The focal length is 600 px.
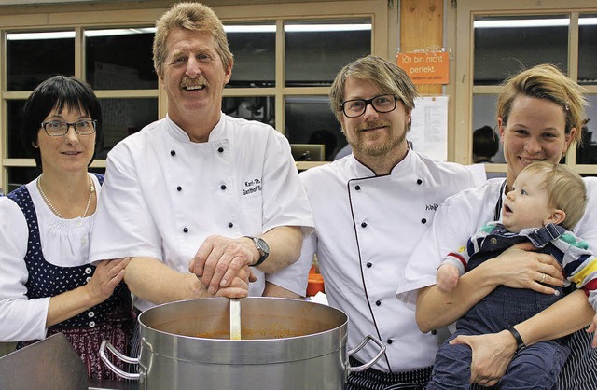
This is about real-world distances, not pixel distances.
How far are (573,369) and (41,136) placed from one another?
155 centimetres

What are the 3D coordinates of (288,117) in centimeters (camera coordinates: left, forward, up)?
(6, 344, 45)

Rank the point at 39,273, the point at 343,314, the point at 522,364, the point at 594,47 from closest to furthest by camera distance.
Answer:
the point at 343,314, the point at 522,364, the point at 39,273, the point at 594,47

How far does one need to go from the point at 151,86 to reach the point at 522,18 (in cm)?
212

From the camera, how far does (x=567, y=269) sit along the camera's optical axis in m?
1.43

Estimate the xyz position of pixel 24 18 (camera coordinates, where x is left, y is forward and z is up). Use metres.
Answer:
(1.67, 3.66, 1.08)

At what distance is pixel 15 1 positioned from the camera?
11.7 feet

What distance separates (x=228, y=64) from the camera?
1.67 metres

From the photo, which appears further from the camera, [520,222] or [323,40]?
[323,40]

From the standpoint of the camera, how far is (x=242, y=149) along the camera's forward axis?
1674mm

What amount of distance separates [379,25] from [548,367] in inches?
89.9

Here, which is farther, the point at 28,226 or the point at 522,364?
the point at 28,226

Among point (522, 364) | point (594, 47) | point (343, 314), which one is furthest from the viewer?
point (594, 47)

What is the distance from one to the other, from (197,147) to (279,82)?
180cm

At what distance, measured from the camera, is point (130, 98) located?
3.61 metres

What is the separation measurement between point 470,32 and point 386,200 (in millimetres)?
1711

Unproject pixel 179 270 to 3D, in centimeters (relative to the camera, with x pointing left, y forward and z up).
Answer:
(31, 156, -19)

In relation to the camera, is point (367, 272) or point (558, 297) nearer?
point (558, 297)

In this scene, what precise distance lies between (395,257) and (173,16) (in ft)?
2.97

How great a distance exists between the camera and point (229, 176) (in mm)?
1631

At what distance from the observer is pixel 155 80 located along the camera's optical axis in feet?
11.7

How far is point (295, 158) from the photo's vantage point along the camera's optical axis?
3424mm

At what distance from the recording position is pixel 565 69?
10.4ft
